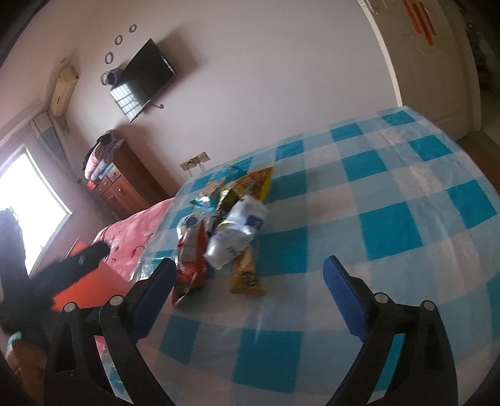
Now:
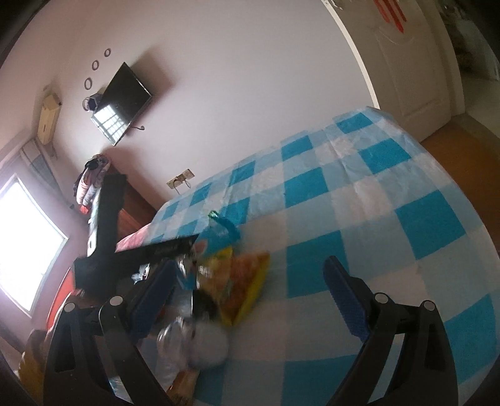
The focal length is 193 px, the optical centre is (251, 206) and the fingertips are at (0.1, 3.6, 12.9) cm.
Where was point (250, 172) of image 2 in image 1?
[299, 149]
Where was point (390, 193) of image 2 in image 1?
[440, 176]
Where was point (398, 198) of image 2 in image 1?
[447, 181]
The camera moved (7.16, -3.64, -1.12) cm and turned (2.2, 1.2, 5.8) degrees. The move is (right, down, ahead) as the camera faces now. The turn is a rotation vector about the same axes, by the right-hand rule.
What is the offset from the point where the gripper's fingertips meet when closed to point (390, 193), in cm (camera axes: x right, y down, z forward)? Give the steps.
In image 1: (440, 176)
Lens distortion: too large to triangulate
Depth by eye ≈ 15.6 cm
Right of the camera ≈ 13.8 cm
Down from the camera ≈ -1.4 cm
From the fingertips = (right, down, depth) − fingertips = (13.8, -1.4, 15.6) − (0.1, 3.6, 12.9) = (13.7, -5.0, 2.7) cm
Between the fingers? no
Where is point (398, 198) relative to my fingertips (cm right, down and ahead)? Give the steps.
In image 1: (447, 181)
Lens distortion: too large to triangulate
Depth by eye ≈ 14.5 cm
Right of the camera ≈ 14.0 cm
Down from the camera ≈ -0.8 cm
From the fingertips = (right, down, depth) − fingertips = (14.0, -0.8, 14.5) − (0.1, 3.6, 12.9) = (13.9, -4.4, 1.6) cm
Between the fingers? no
